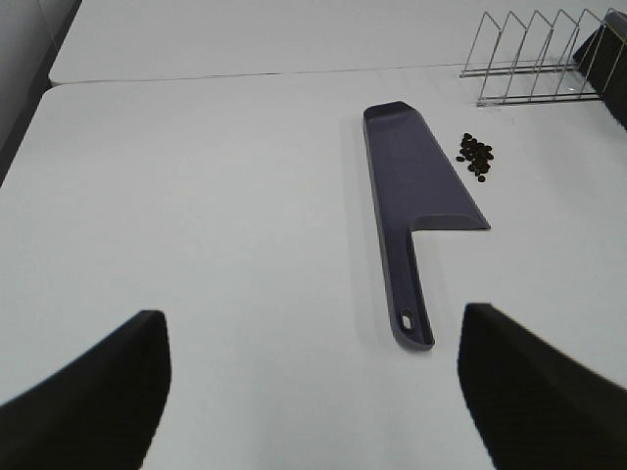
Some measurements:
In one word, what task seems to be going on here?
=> Cleaning
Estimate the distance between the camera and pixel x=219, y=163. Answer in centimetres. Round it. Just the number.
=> 47
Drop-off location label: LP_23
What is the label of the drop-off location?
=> LP_23
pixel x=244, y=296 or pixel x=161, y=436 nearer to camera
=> pixel x=161, y=436
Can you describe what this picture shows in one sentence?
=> A dark purple-grey dustpan lies on a white surface next to a small pile of dark bits, with a wire rack at the top right and two dark gripper fingers at the bottom.
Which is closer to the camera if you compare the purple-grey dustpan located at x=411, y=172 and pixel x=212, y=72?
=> purple-grey dustpan located at x=411, y=172
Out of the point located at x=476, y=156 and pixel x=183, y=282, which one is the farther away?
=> point located at x=476, y=156
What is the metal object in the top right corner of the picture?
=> A wire rack
